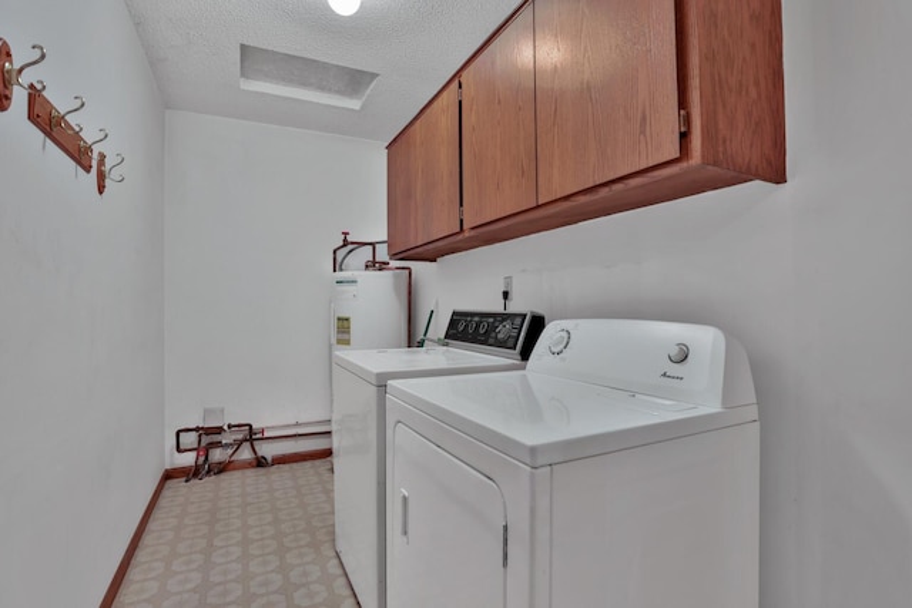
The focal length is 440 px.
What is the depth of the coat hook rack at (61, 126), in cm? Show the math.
Endpoints: (27, 97), (92, 164)
Physical size ~ 26.4 cm
Size in the image = sqrt((92 - 27)**2 + (164 - 97)**2) = 93 px
Depth = focal length * physical size / size in the image = 440 * 26.4 / 93 = 124.9 cm
